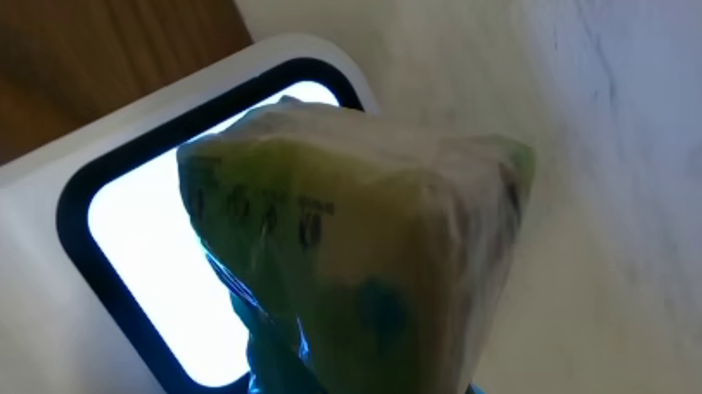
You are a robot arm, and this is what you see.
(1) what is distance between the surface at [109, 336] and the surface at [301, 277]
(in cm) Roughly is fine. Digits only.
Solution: 9
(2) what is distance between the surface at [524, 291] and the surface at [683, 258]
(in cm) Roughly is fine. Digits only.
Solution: 7
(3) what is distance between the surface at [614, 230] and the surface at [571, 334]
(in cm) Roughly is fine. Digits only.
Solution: 6
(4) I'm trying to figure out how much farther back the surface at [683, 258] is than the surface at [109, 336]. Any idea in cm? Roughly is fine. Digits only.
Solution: 5
